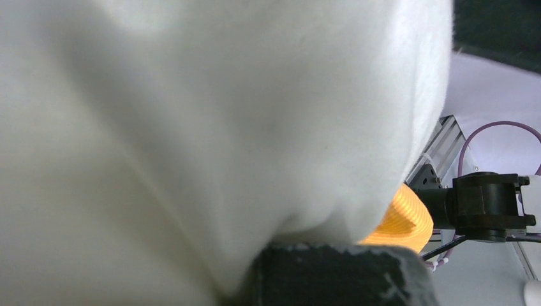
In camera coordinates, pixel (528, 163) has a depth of 564 millimeters.
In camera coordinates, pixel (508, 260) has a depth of 643 millimeters.
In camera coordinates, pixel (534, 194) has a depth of 324 millimeters.
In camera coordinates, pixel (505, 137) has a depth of 569 millimeters.
